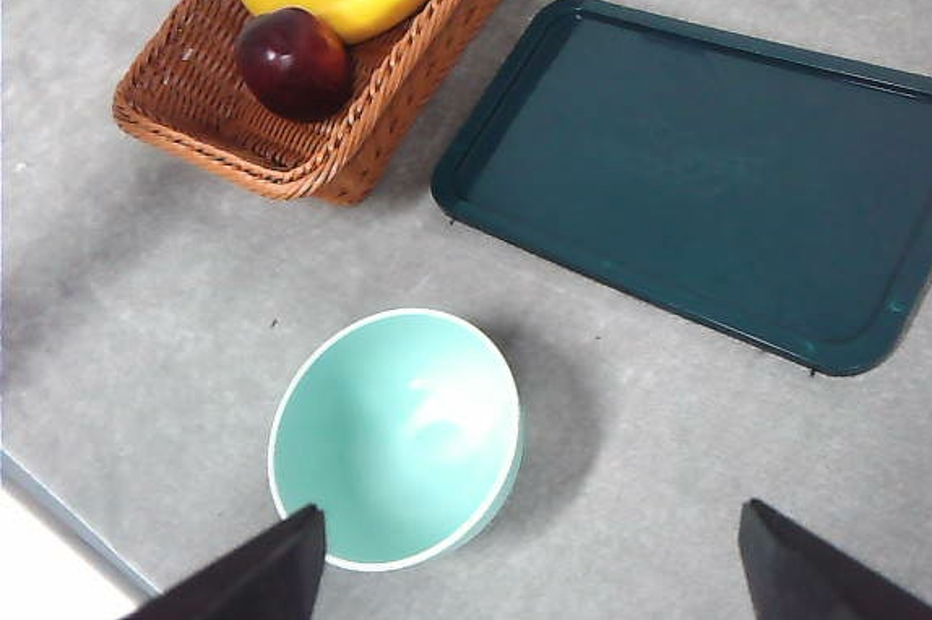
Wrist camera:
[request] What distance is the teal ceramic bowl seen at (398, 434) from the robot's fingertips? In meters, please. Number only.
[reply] 0.27
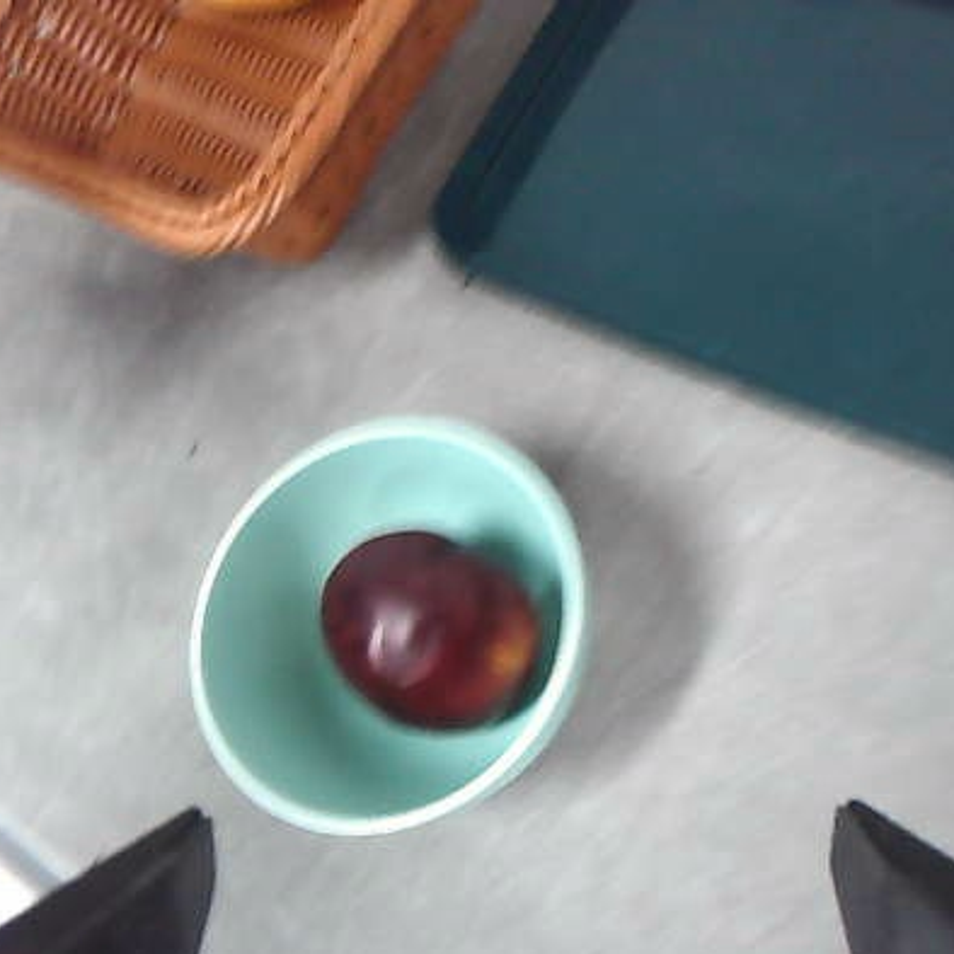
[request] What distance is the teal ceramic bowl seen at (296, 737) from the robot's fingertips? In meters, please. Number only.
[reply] 0.23
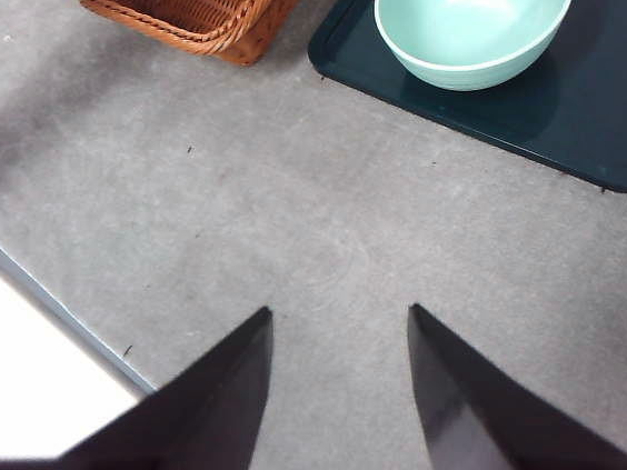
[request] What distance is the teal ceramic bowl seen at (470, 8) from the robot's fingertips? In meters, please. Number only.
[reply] 0.31
